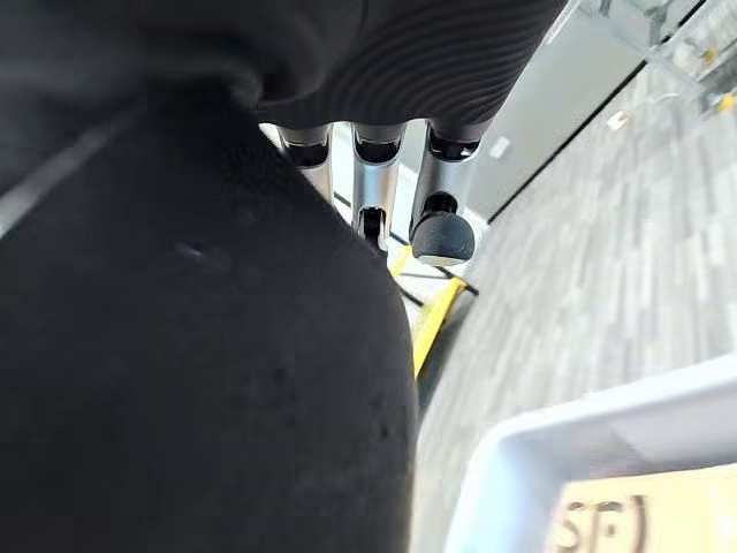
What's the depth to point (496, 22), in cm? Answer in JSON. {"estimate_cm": 6}
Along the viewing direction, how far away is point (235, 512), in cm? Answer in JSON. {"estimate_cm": 4}
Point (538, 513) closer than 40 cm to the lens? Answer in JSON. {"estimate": true}
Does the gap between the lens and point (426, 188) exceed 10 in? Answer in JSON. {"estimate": false}
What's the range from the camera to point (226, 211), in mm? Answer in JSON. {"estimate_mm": 50}
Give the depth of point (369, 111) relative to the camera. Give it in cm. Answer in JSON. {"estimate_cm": 8}
